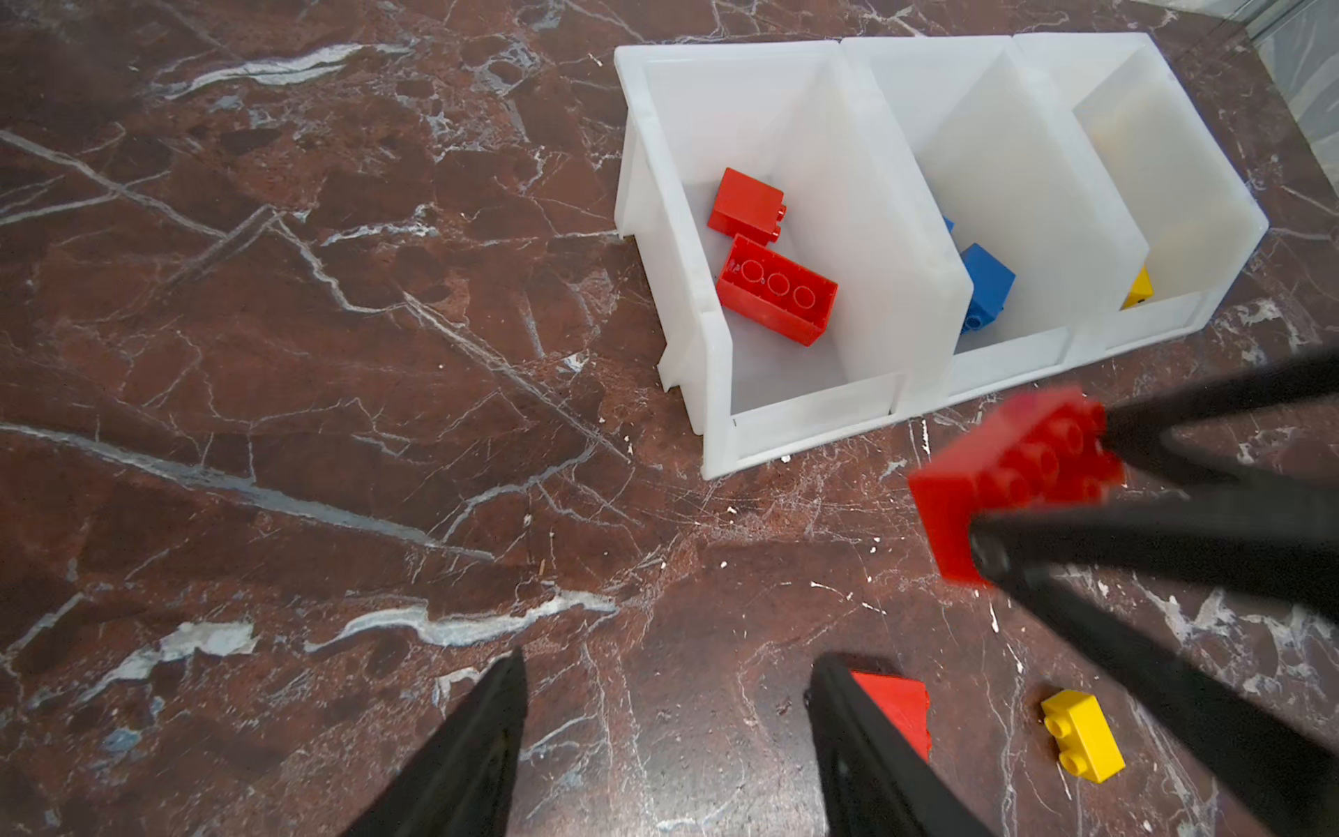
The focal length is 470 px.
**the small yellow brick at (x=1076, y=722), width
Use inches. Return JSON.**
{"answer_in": 1.0}

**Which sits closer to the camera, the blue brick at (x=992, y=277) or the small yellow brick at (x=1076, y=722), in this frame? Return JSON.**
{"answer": "small yellow brick"}

